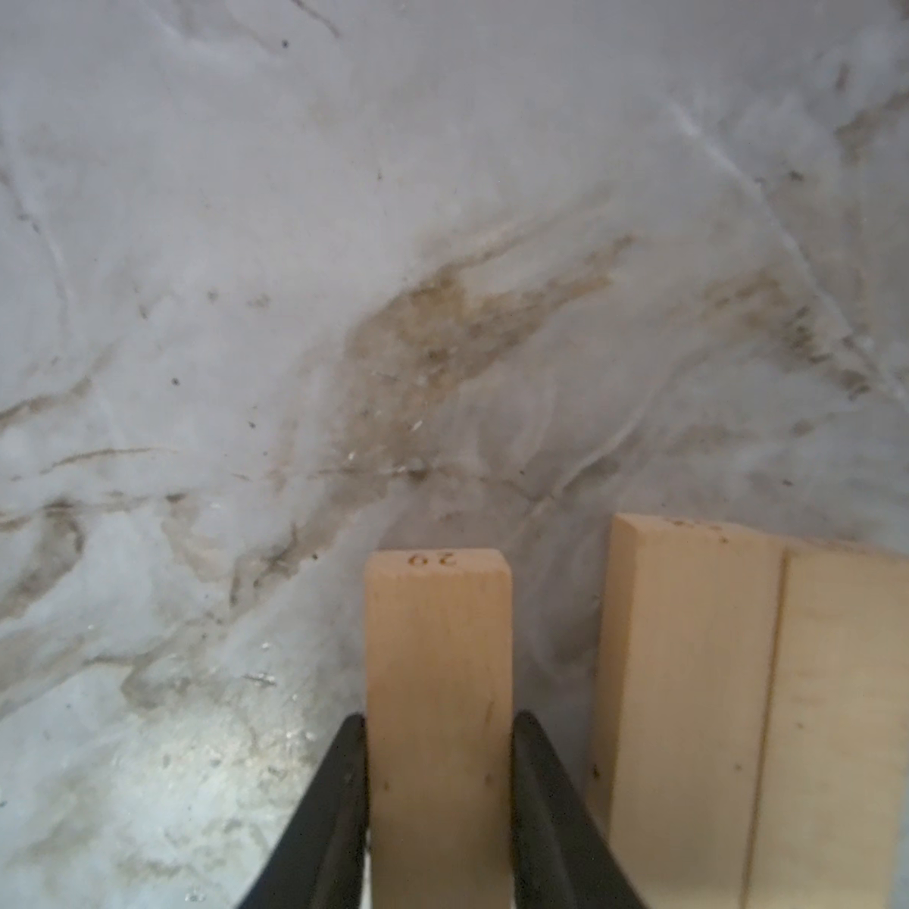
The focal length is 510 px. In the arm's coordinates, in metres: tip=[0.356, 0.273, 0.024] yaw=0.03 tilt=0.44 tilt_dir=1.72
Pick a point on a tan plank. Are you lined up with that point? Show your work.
Tan plank: pixel (438, 598)
Where the gripper would land: (434, 742)
Gap right in the image ≈ 0.002 m
Gap up in the image ≈ 0.028 m
Image right, in the arm's axes = (cos(yaw), sin(yaw)) = (cos(0.03), sin(0.03)) = (1.000, 0.030)
Image up, in the arm's axes = (-sin(yaw), cos(yaw)) = (-0.030, 1.000)
Move = gap right × image right + gap up × image up = 0.002 × (1.000, 0.030) + 0.028 × (-0.030, 1.000) = (0.001, 0.028) m
Goal = tip + move = (0.356, 0.273) + (0.001, 0.028) = (0.357, 0.301) m
Distance to move = √(0.001² + 0.028²) = 0.028 m
Lined up (within 0.02 m)? 0.028 ≥ 0.02, so no
